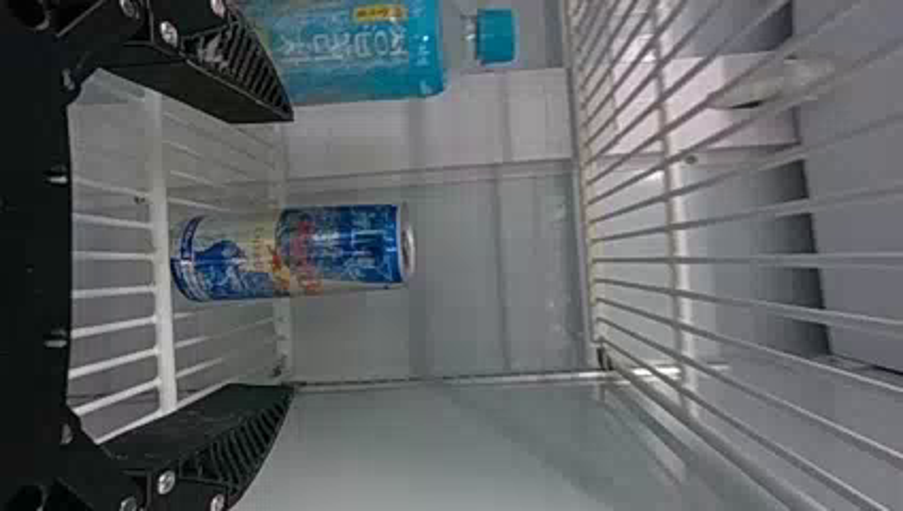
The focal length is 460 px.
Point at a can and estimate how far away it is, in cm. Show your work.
Pixel: (333, 250)
Edge pixels: (290, 208), (295, 295)
Apparent size = √((295 - 290)² + (295 - 208)²) = 87 px
Actual size ≈ 5.0 cm
Distance from the camera = focal length · actual size / apparent size = 460 · 5.0 / 87 = 26.4 cm
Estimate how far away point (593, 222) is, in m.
0.39
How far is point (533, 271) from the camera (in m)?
0.43
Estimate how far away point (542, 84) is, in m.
0.42
